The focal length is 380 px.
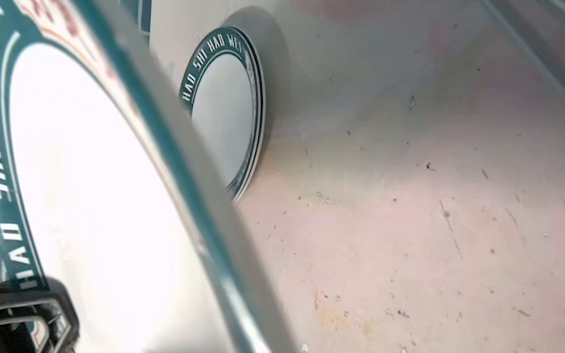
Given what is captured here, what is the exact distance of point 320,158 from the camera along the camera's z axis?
0.304 m

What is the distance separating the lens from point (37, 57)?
0.271ft

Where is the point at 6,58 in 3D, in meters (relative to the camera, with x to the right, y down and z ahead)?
(-0.075, -0.030, 0.091)

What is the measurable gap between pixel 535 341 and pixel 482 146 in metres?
0.086

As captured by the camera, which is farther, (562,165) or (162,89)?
(562,165)

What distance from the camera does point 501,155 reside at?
213mm

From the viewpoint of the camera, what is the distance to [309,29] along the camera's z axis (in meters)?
0.320

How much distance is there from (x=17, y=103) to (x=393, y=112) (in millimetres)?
214

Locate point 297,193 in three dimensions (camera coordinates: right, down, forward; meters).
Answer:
(0.009, 0.013, 0.322)

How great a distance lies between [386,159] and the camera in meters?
0.261

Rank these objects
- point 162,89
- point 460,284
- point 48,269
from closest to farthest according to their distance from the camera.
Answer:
point 162,89
point 48,269
point 460,284

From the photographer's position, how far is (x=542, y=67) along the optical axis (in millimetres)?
203

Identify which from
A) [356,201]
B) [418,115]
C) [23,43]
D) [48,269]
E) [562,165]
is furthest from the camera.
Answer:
[356,201]

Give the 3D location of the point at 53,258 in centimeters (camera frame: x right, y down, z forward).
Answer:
(-9.1, 3.1, 13.8)

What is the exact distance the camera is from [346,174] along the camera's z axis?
284mm

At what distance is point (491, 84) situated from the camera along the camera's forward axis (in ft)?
0.715

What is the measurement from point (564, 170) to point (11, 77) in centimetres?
21.7

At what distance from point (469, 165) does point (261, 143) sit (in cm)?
18.0

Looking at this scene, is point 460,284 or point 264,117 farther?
point 264,117

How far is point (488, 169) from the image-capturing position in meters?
0.217
